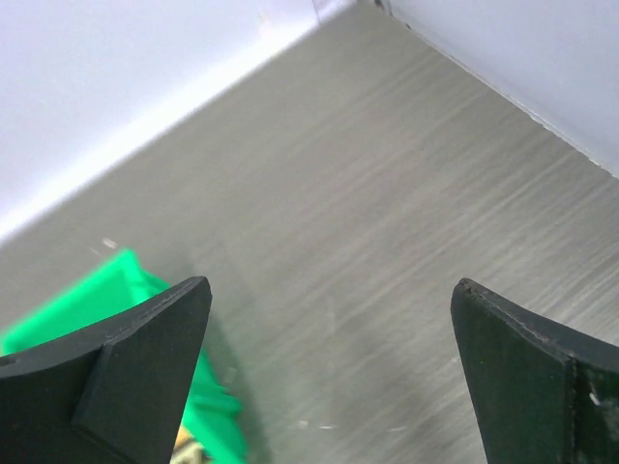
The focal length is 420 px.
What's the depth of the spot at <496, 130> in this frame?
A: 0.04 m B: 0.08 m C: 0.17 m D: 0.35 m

D

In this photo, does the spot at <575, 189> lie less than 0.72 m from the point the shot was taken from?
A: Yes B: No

A

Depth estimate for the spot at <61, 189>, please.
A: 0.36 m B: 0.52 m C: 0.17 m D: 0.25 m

B

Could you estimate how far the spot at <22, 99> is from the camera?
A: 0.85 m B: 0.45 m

B

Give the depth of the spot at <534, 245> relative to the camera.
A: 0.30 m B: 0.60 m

A

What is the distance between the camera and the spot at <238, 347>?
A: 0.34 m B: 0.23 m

A

